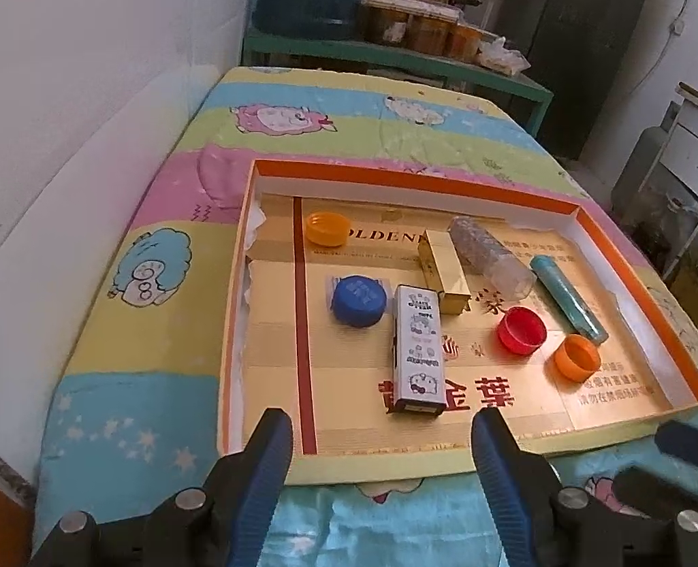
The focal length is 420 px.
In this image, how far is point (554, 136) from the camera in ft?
6.591

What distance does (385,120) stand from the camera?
0.511 m

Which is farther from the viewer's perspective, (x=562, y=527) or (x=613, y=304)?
(x=613, y=304)

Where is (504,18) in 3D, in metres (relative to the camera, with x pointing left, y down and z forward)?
(-0.785, -1.422, 1.782)

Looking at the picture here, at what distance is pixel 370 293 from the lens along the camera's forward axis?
0.764 ft

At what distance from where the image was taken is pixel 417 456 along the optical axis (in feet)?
0.495

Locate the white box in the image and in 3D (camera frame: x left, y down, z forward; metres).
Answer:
[419, 351], at (-0.036, 0.035, 0.212)

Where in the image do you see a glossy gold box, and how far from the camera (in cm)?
[445, 269], 25.2 cm

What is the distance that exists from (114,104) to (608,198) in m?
2.242

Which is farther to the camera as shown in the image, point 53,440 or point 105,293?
point 105,293

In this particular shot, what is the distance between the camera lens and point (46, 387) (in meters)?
0.168

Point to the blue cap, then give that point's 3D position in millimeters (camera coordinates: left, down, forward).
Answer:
(359,300), at (-6, 9, 228)

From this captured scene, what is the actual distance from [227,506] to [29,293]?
0.519ft

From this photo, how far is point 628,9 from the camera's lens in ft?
4.730

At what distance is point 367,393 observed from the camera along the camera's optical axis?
0.668 feet

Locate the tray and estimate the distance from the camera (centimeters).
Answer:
(620, 262), 30.0 centimeters

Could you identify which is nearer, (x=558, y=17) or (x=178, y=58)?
(x=178, y=58)

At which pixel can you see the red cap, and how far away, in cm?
(521,331), 24.7 cm

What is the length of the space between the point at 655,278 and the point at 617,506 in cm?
29.4

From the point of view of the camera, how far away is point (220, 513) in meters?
0.071

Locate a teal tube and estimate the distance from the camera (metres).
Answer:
[568, 297], 0.270 metres

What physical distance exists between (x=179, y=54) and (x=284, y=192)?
0.218m

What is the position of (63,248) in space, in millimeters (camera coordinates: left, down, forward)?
(157, -22, 190)
